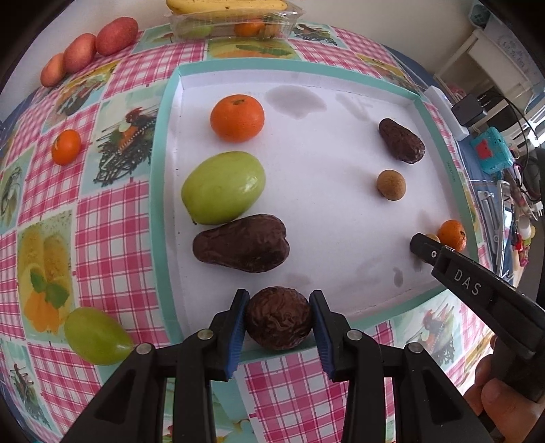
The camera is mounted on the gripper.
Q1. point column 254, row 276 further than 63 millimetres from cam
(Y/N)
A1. Y

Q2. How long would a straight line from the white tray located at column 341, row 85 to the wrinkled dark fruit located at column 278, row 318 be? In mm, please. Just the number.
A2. 235

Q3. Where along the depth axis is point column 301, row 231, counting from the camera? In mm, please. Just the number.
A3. 143

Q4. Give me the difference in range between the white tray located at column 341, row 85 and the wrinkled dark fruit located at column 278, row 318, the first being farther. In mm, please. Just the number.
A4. 83

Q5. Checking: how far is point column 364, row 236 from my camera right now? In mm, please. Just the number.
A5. 152

